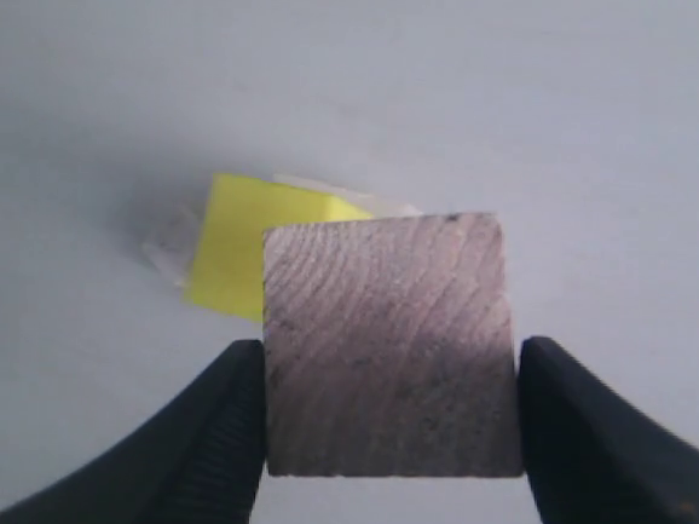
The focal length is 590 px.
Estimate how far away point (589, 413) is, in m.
0.09
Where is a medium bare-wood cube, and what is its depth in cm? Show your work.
Location: (391, 374)
Opposite edges: (389, 219), (395, 475)
Size in the image = sqrt((395 - 389)**2 + (475 - 219)**2) = 256 px
Physical size ~ 4.5 cm
Distance from the camera = focal length * physical size / size in the image = 590 * 4.5 / 256 = 10.4 cm
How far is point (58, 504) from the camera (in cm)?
6.8
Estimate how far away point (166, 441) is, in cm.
8.1
